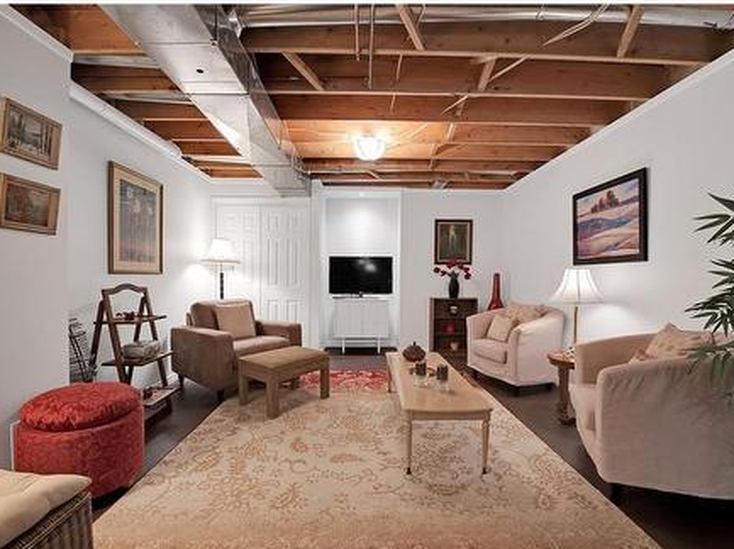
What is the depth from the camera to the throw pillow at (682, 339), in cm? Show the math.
Edges: (647, 345), (713, 338)
Actual span parallel to the image plane ≈ 38.5 cm
Apparent span = √((713 − 647)² + (345 − 338)²) = 66 px
Focal length ≈ 390 px
Distance from the camera = focal length × actual span / apparent span = 390 × 38.5 / 66 = 227.5 cm
